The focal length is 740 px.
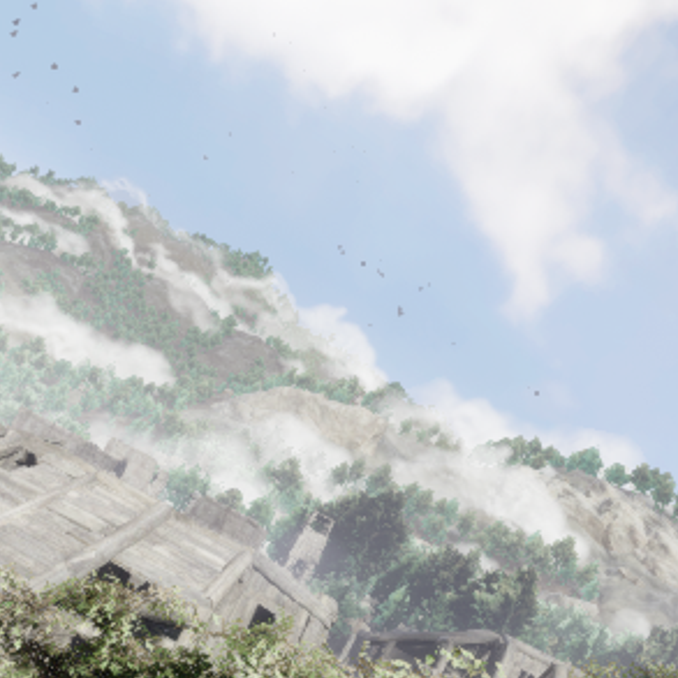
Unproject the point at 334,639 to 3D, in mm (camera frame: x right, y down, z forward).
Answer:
(-686, 31113, 72254)

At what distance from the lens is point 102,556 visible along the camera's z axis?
14859mm

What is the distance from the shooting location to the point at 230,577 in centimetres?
1630

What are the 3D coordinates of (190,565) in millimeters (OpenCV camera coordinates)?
(-3455, 5290, 16287)

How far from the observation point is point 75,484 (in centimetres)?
1759

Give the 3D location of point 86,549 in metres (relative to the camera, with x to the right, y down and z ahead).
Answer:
(-5.30, 4.45, 14.69)

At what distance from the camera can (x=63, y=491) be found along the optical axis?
1708 centimetres

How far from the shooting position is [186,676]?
675cm

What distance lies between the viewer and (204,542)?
57.5 feet

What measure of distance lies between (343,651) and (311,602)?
51.8 m

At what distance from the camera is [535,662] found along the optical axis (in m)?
32.5

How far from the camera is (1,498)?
15947 mm

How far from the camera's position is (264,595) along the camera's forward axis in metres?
17.4
